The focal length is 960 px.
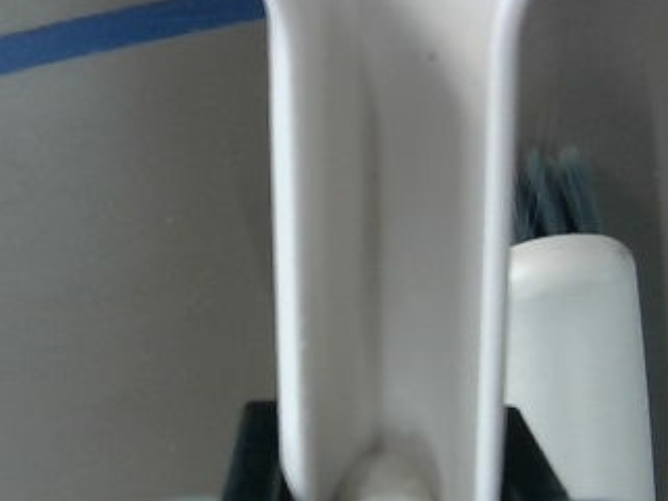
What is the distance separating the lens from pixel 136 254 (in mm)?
265

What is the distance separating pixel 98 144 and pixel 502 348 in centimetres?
14.9

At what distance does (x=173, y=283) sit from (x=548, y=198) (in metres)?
0.10

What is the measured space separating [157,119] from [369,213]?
0.12 m

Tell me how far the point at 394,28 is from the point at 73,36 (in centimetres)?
12.1

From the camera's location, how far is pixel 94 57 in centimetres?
24.3

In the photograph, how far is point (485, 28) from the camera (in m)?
0.14

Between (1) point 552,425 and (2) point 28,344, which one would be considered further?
(2) point 28,344

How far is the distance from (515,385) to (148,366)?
0.355 feet

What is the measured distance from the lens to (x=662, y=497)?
0.30 meters

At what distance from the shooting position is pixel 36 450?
0.947 feet

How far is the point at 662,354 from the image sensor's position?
0.931 feet

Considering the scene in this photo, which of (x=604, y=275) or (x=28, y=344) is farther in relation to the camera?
(x=28, y=344)

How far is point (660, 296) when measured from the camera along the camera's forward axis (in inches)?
10.88

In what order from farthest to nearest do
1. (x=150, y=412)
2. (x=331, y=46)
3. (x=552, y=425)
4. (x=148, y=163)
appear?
(x=150, y=412), (x=148, y=163), (x=552, y=425), (x=331, y=46)

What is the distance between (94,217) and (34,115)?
3.2cm

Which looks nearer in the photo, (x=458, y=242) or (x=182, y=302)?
(x=458, y=242)

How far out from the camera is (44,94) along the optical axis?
246 millimetres

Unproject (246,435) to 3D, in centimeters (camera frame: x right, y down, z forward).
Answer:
(-1.2, 2.6, 13.7)

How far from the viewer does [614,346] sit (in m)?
0.23

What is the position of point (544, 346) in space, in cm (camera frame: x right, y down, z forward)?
(4.9, 2.3, 22.9)

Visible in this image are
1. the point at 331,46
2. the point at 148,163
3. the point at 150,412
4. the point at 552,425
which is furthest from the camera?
the point at 150,412

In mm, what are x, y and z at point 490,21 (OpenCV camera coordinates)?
(23, -34, 142)
